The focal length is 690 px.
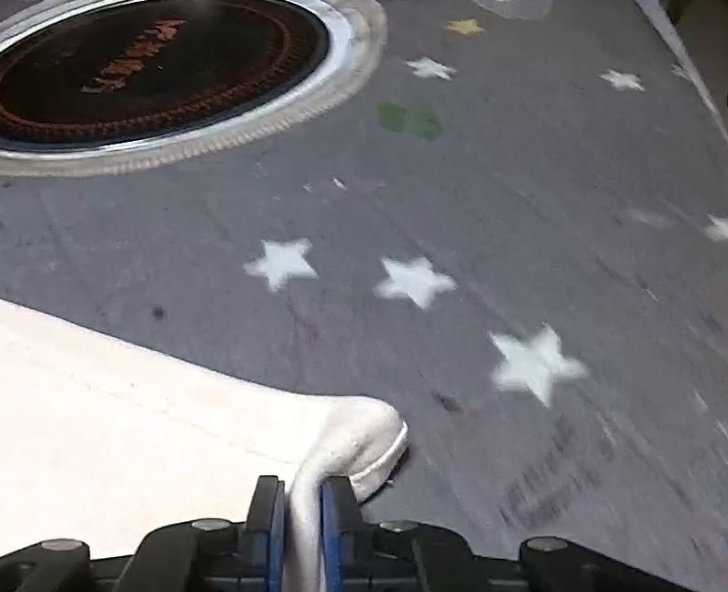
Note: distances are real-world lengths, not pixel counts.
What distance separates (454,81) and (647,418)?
0.222 meters

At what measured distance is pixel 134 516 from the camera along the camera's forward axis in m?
0.148

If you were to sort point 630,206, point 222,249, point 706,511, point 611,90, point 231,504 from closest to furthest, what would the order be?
point 231,504, point 706,511, point 222,249, point 630,206, point 611,90

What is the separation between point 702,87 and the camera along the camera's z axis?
380 millimetres

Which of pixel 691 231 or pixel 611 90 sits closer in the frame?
pixel 691 231

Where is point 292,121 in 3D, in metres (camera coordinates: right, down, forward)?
(-0.033, -0.084, 0.319)

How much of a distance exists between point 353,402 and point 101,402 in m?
0.067

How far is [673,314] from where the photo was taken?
0.228m

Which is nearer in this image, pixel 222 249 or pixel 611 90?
pixel 222 249

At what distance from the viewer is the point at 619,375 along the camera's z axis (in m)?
0.207

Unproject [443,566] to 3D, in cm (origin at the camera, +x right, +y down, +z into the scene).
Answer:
(1.1, 3.6, 8.6)

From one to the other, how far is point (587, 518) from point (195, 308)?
0.459ft

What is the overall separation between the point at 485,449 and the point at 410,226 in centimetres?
10.1

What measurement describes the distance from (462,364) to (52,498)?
12.5 centimetres

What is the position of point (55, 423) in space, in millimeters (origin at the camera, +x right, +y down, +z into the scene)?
(-82, 34, 167)

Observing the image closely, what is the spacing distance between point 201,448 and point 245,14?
362mm

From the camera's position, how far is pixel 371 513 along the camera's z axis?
16.2 cm

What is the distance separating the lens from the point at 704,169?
0.301 meters

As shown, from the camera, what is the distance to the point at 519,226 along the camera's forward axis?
0.855 ft

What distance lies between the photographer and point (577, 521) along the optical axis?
17.0 centimetres

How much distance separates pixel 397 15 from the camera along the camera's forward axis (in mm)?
426

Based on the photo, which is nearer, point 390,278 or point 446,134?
point 390,278

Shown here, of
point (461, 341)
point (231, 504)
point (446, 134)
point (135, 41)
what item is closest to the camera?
point (231, 504)
